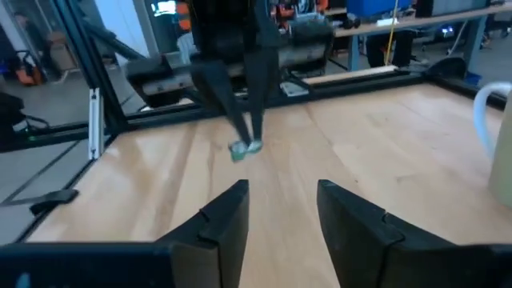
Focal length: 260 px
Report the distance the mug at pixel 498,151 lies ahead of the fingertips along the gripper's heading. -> 145 mm more.
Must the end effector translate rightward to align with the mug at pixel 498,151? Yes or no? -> Yes
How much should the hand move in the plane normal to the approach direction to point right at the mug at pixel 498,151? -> Go 233 mm right and 41 mm down.
